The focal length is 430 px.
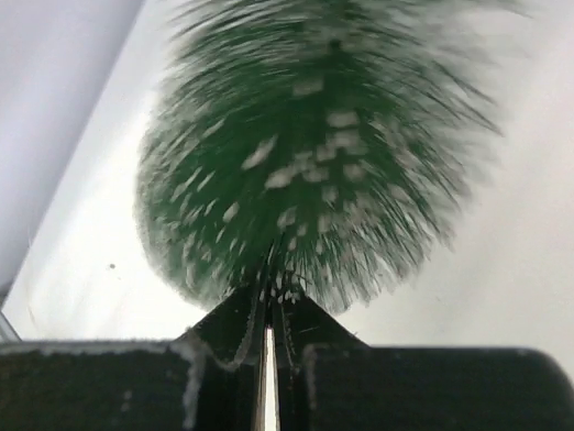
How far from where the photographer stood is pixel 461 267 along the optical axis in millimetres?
321

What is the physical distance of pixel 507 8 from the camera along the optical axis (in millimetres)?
346

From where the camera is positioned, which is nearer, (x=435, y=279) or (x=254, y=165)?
(x=254, y=165)

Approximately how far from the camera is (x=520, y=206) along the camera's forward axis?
31.1 centimetres

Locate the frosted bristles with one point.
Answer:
(312, 118)

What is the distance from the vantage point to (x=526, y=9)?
0.339m

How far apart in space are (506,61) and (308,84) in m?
0.271

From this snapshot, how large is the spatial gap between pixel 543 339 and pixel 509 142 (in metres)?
0.139

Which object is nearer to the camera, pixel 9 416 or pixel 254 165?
pixel 9 416

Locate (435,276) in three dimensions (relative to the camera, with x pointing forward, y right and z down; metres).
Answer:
(0.328, 0.110, 0.045)

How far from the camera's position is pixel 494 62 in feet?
1.121

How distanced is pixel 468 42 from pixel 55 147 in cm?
56.6

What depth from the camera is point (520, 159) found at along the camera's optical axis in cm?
31.7

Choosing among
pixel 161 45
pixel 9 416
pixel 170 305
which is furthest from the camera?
pixel 161 45

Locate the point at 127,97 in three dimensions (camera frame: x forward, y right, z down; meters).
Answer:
(0.569, -0.213, -0.157)

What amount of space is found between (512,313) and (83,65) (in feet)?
2.010

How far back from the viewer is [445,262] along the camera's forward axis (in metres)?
0.327

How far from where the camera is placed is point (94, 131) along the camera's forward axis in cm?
59.3
